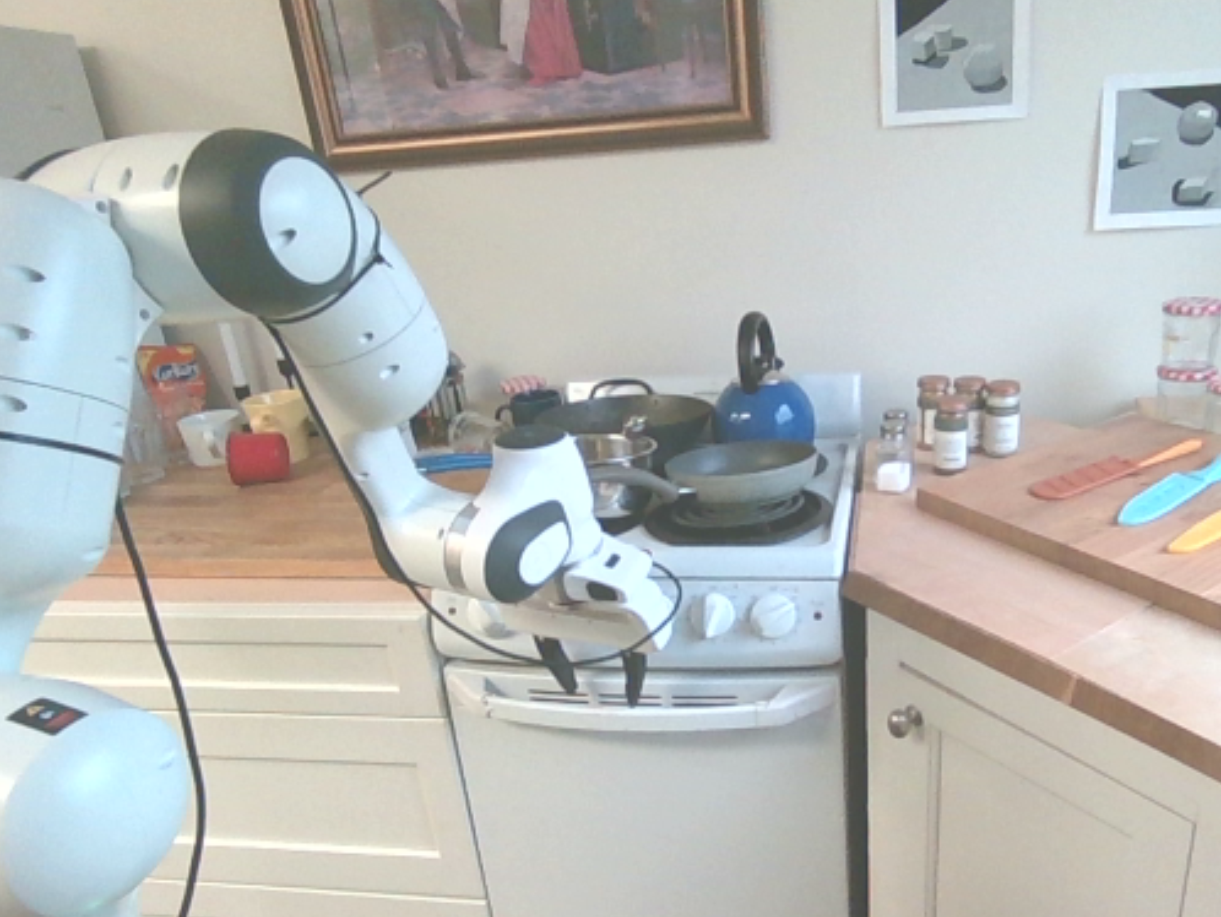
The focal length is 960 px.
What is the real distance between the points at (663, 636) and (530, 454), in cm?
24.6
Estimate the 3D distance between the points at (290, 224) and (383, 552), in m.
0.43
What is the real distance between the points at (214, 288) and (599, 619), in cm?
55.8
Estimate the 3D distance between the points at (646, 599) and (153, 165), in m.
0.58
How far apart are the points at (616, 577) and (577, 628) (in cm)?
10.6
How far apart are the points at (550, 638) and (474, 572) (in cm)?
23.8
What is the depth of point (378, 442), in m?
0.83
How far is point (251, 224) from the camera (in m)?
0.51
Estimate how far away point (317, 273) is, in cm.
54.4
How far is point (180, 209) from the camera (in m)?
0.51
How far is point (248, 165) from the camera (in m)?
0.51
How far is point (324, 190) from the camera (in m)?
0.54
